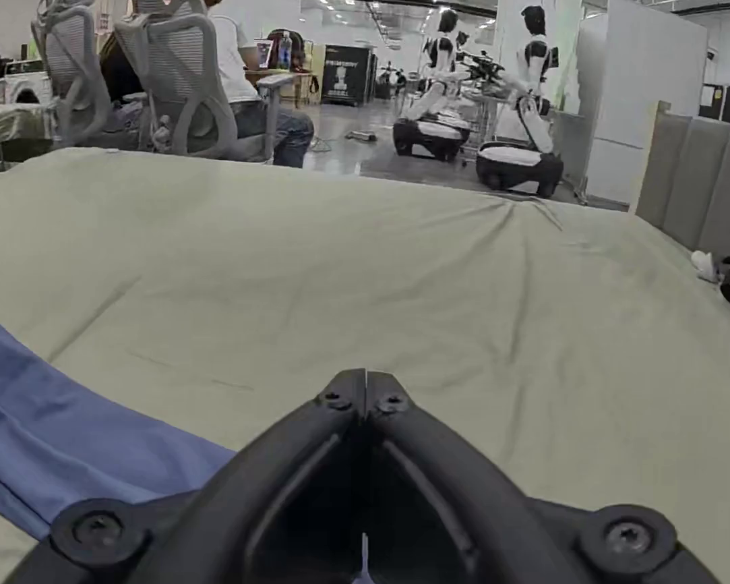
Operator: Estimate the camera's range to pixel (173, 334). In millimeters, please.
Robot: I'd say 400mm.
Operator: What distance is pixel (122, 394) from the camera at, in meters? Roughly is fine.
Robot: It's about 0.31m away.
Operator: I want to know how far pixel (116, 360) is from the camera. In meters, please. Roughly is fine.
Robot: Around 0.35m.
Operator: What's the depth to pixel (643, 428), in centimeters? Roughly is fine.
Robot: About 33cm.
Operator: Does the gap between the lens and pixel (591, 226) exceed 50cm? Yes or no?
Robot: Yes.
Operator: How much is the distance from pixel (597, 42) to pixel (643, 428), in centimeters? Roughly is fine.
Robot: It's about 340cm.
